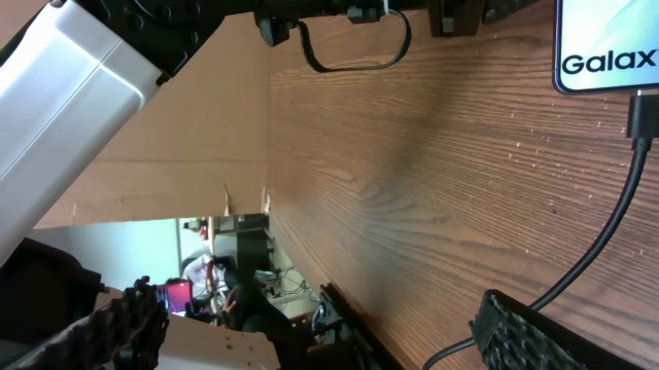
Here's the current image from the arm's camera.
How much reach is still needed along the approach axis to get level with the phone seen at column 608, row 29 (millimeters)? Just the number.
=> 136
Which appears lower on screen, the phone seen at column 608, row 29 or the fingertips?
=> the fingertips
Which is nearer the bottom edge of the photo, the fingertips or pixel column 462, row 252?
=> the fingertips
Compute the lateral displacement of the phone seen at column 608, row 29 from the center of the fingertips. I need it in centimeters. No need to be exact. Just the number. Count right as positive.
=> 16
